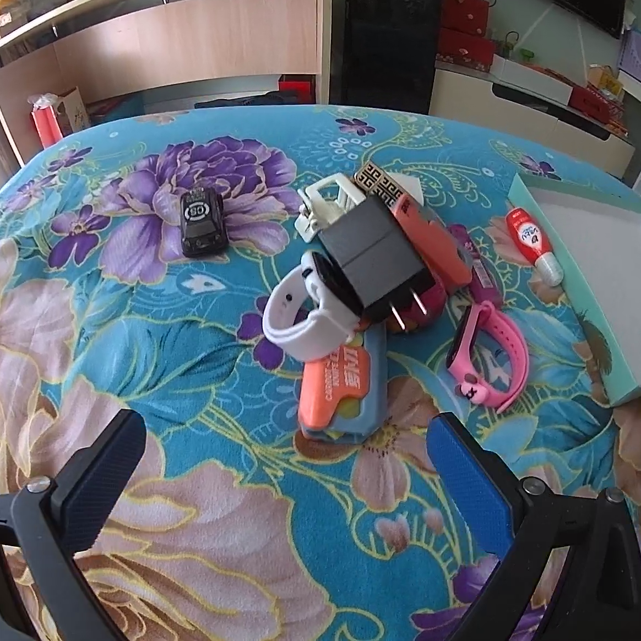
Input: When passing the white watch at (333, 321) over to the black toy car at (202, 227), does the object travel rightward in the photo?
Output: no
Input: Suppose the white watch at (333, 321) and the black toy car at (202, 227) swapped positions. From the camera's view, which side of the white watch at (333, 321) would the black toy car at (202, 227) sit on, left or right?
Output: right
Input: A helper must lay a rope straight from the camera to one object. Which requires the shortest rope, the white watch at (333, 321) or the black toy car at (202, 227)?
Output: the white watch
